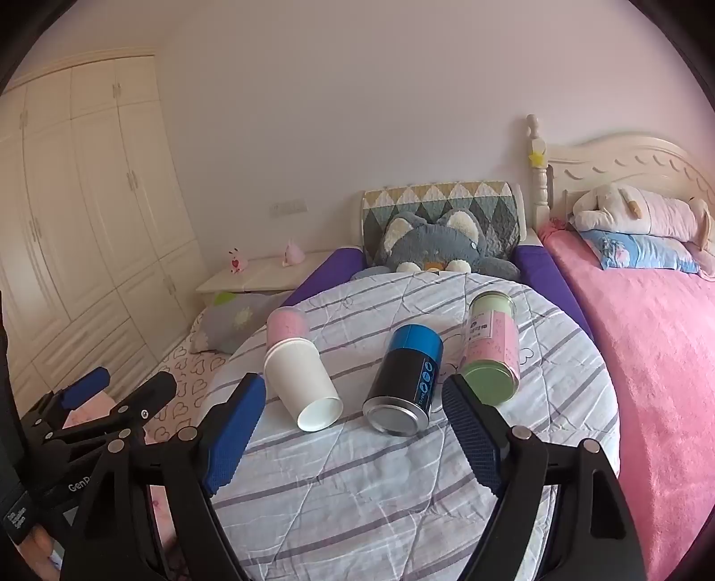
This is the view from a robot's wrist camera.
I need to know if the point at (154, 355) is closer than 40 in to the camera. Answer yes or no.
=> No.
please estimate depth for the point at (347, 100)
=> Roughly 41.4 in.
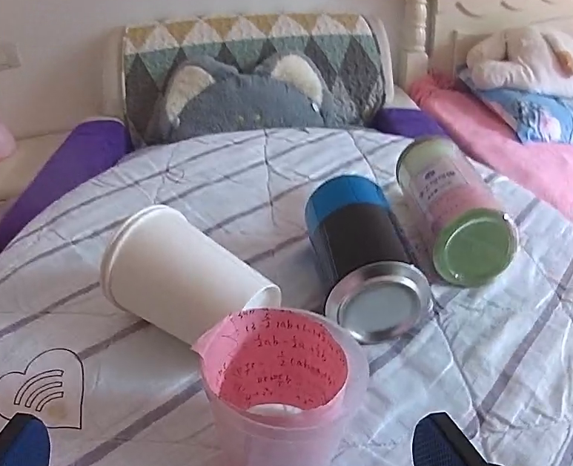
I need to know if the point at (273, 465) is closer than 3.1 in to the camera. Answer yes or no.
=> No.
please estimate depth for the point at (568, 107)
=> Roughly 42.1 in.
